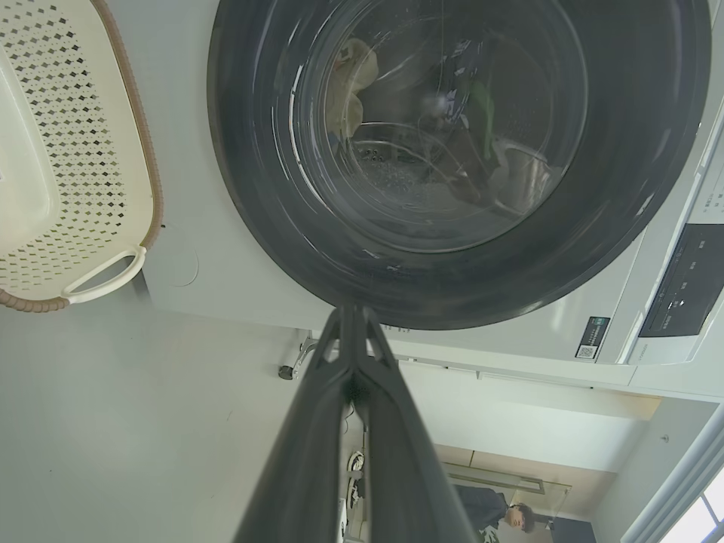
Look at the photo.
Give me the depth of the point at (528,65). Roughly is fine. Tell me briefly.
Approximately 37 cm.
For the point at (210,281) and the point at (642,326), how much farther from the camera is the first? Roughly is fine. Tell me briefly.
Around 9 cm, I think.
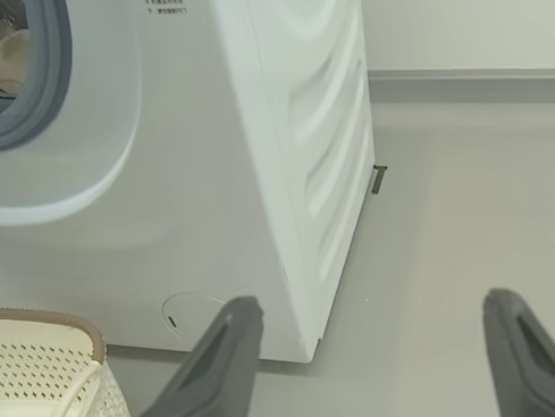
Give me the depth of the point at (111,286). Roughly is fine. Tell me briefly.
Approximately 66 cm.
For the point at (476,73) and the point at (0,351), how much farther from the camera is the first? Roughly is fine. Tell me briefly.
Around 36 cm, I think.
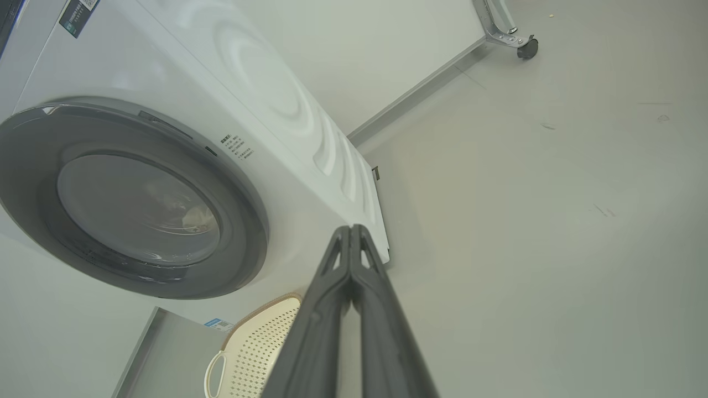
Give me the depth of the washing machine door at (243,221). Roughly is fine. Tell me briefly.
Approximately 49 cm.
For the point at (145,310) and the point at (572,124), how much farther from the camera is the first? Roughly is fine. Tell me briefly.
Around 75 cm, I think.
